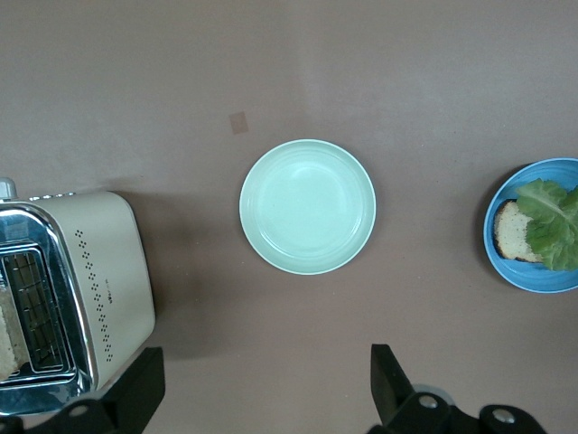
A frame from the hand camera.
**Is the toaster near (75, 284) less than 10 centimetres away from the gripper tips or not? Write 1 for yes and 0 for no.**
0

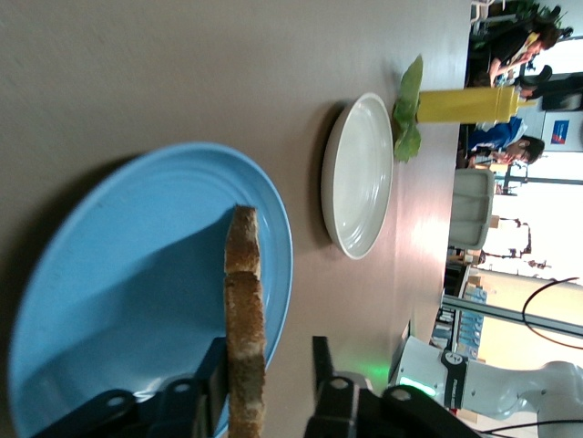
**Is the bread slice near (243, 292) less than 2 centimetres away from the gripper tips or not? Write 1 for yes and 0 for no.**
0

